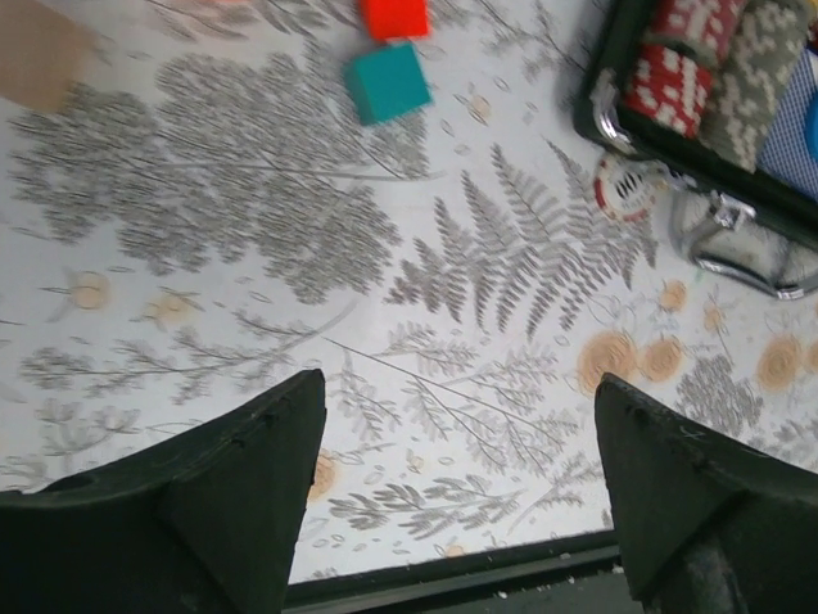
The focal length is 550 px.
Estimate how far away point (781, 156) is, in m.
0.292
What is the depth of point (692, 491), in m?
0.085
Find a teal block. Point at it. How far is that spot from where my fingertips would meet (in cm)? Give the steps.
Where the fingertips would meet: pixel (455, 381), depth ≈ 14.9 cm
Teal block: pixel (383, 77), depth ≈ 21.0 cm
Forward = object depth − fingertip depth = 21.0 − 14.9 = 6.1 cm
Right of the fingertips ≈ -2.8 cm
Down from the fingertips ≈ -10.8 cm
Straight-line distance = √(forward² + right² + down²) = √(6.1² + (-2.8)² + (-10.8)²) = 12.7 cm
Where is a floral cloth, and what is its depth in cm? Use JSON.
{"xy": [190, 240], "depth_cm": 22.2}
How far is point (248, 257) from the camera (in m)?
0.232
